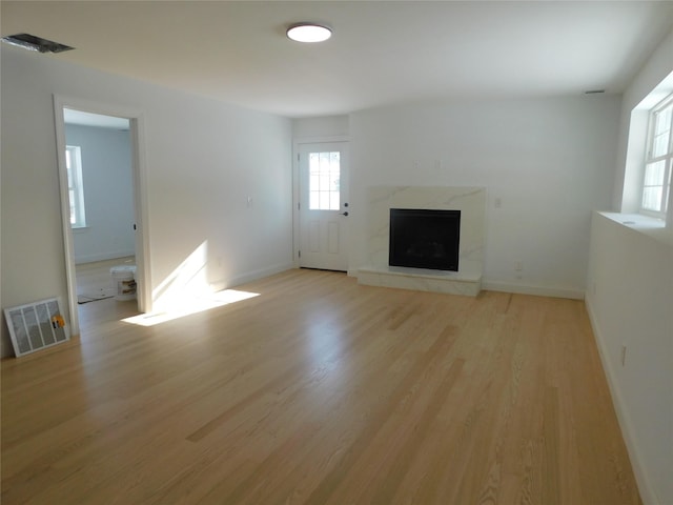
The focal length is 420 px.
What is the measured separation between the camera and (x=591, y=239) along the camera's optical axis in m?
4.87

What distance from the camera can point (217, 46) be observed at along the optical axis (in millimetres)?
3150

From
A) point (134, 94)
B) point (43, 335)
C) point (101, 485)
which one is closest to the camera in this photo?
point (101, 485)

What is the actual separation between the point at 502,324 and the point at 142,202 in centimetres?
388

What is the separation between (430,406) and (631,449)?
1.03 m

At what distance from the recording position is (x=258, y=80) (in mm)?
4180

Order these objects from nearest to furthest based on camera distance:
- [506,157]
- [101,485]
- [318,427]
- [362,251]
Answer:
[101,485] < [318,427] < [506,157] < [362,251]

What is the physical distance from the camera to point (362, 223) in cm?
630

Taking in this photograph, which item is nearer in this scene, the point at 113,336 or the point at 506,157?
the point at 113,336

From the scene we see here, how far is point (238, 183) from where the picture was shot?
228 inches

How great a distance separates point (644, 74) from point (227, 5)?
11.1 feet

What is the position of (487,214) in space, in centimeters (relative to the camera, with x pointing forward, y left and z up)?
(548, -196, 50)

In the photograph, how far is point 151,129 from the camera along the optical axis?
4465 millimetres

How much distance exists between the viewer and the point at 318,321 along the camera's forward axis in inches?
169

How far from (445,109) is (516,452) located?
4.46 m

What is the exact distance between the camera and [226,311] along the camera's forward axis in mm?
4637

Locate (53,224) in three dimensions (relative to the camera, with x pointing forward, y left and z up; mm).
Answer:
(3633, 2433, 239)

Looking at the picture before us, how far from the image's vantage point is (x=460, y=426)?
2.43 meters

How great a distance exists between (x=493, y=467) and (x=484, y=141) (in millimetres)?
4281

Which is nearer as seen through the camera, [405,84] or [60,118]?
[60,118]

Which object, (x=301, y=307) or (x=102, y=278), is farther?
(x=102, y=278)

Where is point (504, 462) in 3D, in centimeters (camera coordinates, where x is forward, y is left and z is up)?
(210, -83, -104)

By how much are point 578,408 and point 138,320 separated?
13.0ft
